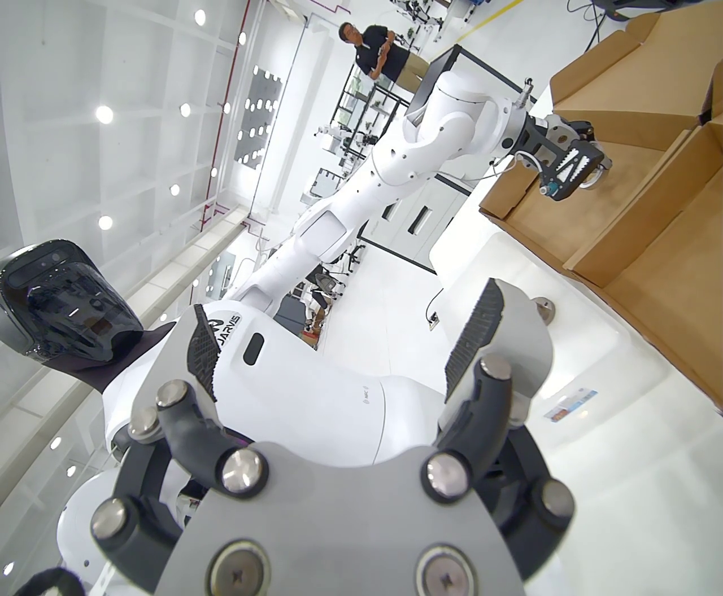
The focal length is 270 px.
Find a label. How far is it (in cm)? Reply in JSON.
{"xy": [573, 400], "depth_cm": 33.8}
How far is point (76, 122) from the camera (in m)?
3.45
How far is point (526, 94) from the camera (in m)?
0.34
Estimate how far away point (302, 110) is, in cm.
607.8
